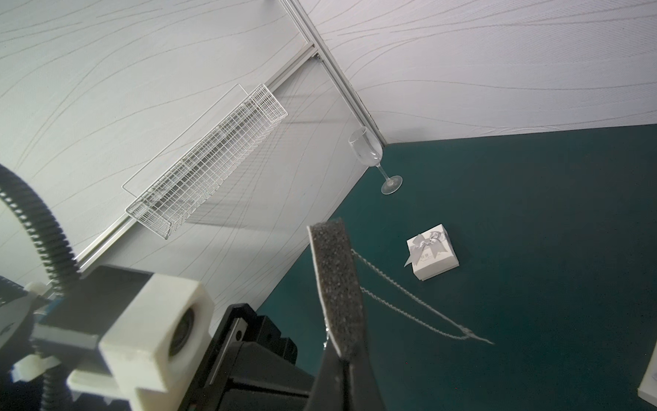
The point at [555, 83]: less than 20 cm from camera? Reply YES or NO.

NO.

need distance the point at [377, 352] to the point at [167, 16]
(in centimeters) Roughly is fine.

Best guess: 80 cm.

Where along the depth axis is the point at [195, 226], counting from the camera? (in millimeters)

Roughly 658 mm.

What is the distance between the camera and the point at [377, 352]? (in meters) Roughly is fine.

The depth is 0.42 m.

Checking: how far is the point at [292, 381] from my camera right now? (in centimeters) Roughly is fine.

About 14 cm.

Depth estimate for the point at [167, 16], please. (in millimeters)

Around 585 mm.

